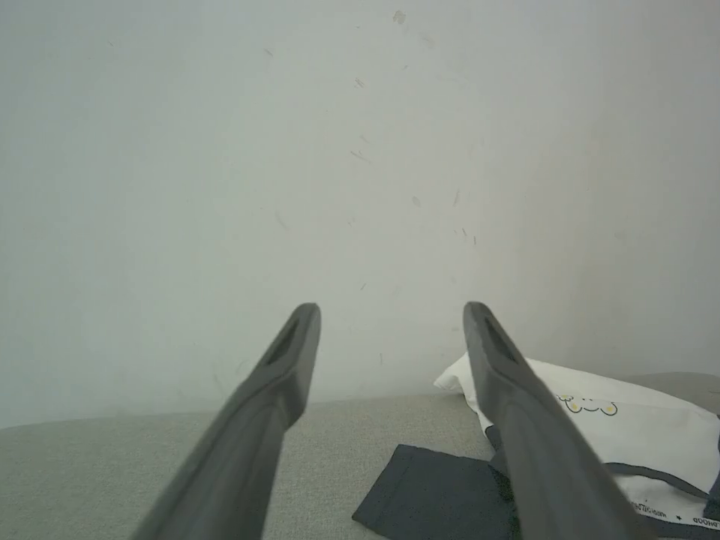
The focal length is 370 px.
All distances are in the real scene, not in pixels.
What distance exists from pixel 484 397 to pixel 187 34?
557 mm

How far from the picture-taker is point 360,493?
31.8 cm

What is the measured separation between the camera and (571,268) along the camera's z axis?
0.596 meters

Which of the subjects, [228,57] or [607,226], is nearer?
[228,57]

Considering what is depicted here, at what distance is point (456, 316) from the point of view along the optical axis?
60.7cm

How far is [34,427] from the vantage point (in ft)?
1.540

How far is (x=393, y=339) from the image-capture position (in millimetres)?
609

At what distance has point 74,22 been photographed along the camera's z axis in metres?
0.454

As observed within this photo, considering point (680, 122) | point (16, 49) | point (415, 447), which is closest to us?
point (415, 447)

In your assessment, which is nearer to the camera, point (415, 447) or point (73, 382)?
point (415, 447)

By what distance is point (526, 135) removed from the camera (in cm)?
52.6

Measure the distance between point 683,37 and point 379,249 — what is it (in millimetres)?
581

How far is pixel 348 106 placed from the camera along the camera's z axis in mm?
503

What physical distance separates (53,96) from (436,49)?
0.491 meters

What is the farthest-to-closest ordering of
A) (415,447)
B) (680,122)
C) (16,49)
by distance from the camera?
(680,122), (16,49), (415,447)

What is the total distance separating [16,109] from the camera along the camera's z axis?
0.478 m

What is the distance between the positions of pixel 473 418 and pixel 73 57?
647mm

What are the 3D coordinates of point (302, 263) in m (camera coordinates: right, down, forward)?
(-0.084, -0.009, 0.564)

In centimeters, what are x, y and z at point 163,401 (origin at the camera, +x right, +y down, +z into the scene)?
(-30.1, 20.3, 60.3)

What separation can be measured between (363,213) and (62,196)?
1.293 feet

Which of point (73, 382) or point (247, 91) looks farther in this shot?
point (73, 382)

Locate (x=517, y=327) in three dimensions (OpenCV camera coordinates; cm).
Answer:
(27.2, 10.1, 61.7)

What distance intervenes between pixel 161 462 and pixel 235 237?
286 mm
